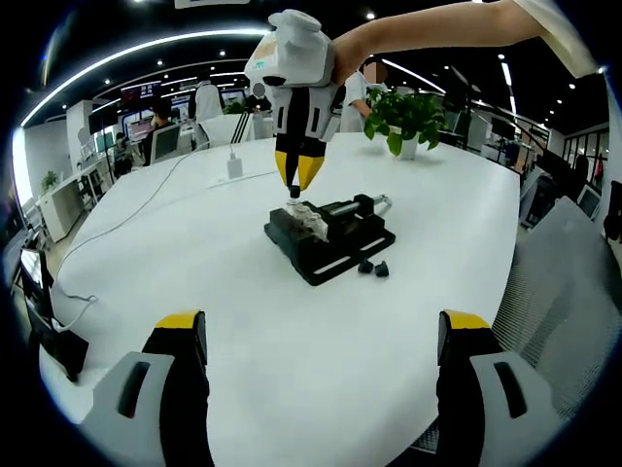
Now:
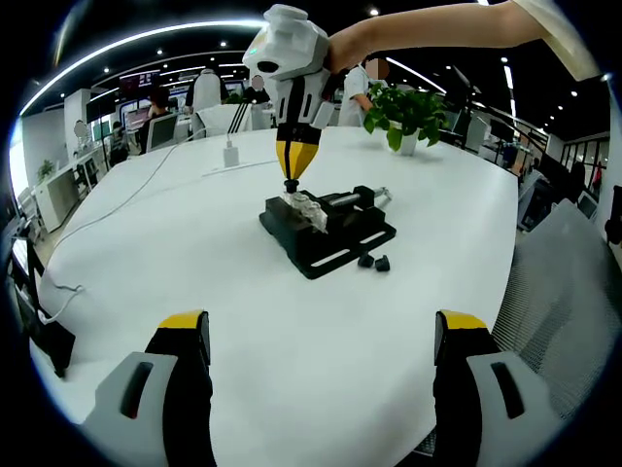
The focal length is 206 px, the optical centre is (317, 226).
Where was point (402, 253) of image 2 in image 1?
[402, 258]
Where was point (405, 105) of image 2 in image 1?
[404, 109]
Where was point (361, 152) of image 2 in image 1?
[361, 158]
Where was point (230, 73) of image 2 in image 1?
[231, 82]
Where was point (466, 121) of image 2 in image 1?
[467, 120]
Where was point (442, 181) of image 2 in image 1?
[443, 184]
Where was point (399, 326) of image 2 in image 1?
[398, 328]
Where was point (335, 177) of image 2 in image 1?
[337, 185]
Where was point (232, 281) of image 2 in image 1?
[240, 289]
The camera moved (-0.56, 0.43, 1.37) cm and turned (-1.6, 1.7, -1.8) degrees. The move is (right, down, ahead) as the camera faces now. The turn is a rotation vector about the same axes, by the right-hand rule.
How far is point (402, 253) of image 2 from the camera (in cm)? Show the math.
Match in image 1: (402, 258)
Lens distortion: small
Corrected for the turn = (402, 258) rotated by (1.6, -1.7, 1.8) degrees = (394, 254)
Disparity in x = 394 − 402 = -8 px, too small to triangulate
Depth ≈ 24.7 cm
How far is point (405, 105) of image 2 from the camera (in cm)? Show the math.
Match in image 1: (404, 109)
Lens distortion: too large to triangulate
Depth ≈ 61.7 cm
